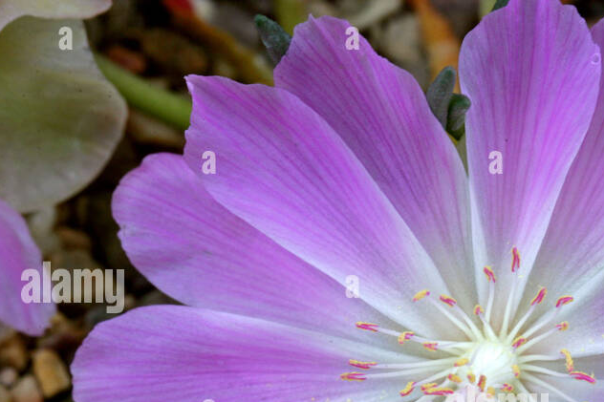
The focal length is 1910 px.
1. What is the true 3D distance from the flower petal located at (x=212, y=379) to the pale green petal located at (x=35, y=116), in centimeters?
2.4 cm
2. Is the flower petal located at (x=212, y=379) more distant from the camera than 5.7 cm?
yes
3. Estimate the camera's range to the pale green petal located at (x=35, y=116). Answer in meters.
0.122 m
